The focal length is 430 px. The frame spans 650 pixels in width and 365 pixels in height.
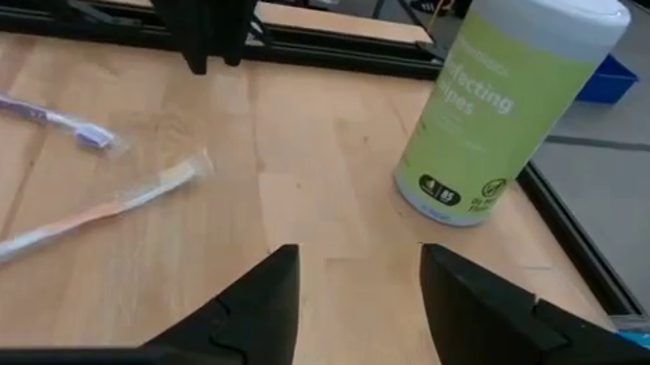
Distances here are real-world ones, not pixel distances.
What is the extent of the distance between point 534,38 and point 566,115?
2.682 meters

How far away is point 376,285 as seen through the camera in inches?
13.80

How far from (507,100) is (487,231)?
152mm

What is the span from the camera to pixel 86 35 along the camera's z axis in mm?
495

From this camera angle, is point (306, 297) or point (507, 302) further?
point (306, 297)

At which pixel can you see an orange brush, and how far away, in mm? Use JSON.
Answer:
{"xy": [75, 221], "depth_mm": 322}

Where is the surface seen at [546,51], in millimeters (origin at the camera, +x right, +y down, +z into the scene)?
(152, -90, 299)

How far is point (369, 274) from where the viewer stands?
357 mm

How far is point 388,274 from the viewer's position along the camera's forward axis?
1.186ft

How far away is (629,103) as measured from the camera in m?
2.974

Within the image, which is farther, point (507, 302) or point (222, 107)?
point (222, 107)

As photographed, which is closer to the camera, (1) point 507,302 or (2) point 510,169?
(1) point 507,302

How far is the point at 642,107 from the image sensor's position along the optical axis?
297.1 cm

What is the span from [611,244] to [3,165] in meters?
2.126

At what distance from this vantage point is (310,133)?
1.561 feet

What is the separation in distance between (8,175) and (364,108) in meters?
0.369

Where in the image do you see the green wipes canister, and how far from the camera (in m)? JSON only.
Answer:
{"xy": [510, 91], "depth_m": 0.322}

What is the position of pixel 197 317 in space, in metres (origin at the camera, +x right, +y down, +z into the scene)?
(-0.020, 0.021, 0.067)

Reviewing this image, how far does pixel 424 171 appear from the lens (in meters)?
0.402
